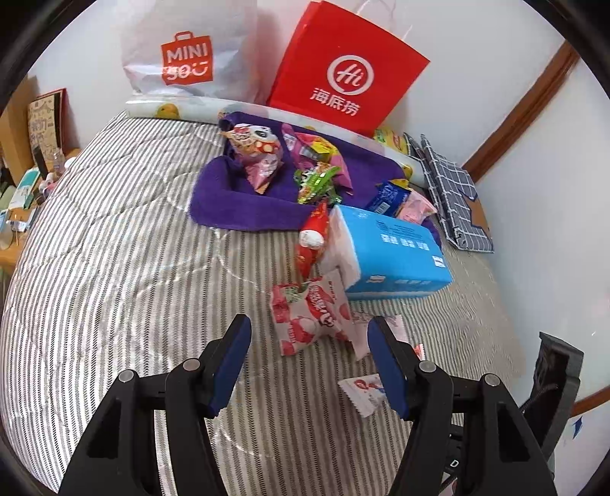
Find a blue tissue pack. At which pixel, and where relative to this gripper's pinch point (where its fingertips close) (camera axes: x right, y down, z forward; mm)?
(389, 252), offset (78, -42, 90)

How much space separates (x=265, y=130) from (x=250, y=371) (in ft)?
0.828

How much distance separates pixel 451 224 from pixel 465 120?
0.397m

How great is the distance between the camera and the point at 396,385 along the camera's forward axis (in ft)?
0.231

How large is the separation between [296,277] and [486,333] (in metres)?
0.378

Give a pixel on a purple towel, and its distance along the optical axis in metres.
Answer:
(236,202), 0.214 metres

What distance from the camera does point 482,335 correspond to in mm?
322

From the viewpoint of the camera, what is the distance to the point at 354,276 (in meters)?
0.201

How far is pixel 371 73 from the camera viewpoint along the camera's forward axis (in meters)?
0.319

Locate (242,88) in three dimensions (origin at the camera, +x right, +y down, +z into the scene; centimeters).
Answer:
(-11.7, -29.8, 31.8)

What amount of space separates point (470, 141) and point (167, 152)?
2.743 feet

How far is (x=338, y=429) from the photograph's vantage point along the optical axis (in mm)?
164

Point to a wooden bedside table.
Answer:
(19,153)

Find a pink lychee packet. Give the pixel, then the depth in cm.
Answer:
(309, 317), 18.7 cm

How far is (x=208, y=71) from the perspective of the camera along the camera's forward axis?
0.845 feet

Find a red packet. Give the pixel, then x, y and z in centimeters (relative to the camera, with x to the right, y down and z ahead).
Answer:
(315, 237), at (0.5, -2.0, 20.7)

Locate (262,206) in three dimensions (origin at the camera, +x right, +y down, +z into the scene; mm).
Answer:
(-46, -52, 222)

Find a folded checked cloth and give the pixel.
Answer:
[454, 191]

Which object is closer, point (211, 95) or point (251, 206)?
point (251, 206)

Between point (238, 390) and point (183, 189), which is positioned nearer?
point (238, 390)

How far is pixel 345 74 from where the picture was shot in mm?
326

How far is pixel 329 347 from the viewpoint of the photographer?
8.02 inches
